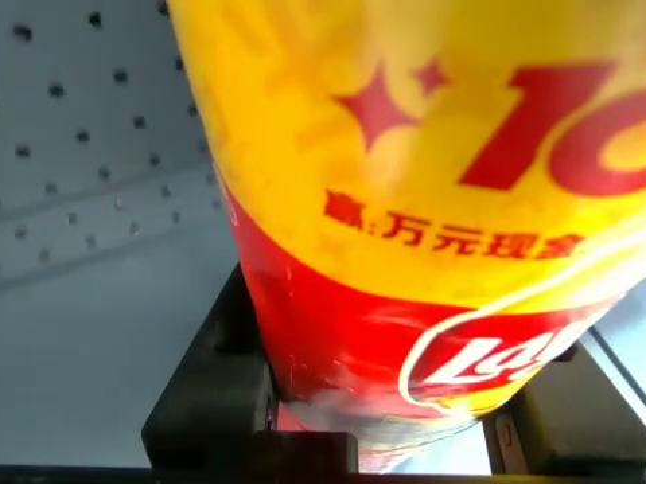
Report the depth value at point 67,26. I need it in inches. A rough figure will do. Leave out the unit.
6
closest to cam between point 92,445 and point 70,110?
point 70,110
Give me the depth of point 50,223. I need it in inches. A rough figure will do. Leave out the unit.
8
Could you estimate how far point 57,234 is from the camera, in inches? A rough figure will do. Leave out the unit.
8
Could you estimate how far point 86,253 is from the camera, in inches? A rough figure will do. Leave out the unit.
9
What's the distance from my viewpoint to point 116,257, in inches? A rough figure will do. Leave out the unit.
9
